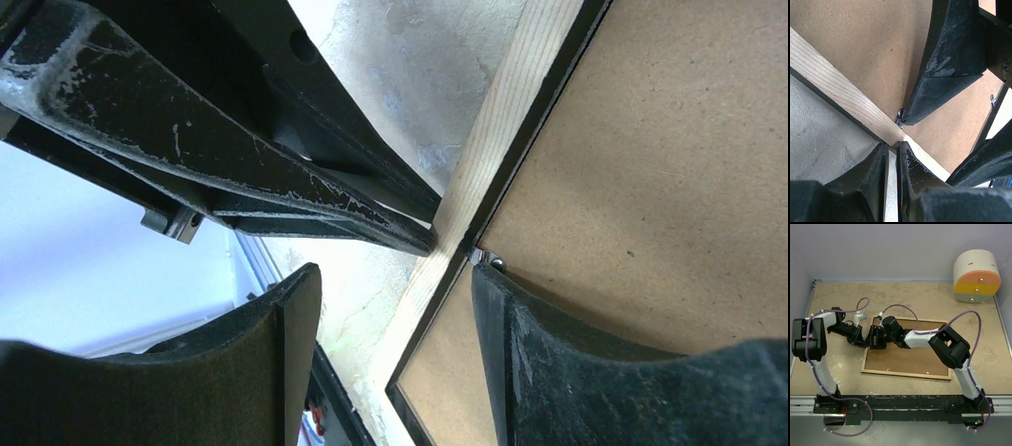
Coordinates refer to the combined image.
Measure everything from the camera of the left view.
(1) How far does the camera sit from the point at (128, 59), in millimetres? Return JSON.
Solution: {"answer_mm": 78}
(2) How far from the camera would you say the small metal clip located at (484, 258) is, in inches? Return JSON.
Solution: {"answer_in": 5.9}
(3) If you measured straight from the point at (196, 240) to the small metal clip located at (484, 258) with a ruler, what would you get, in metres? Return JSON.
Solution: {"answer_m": 0.554}
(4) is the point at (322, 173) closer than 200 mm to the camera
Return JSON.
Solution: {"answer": true}
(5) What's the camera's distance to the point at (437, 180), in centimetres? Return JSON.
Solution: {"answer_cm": 17.8}
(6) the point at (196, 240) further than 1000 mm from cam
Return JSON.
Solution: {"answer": false}
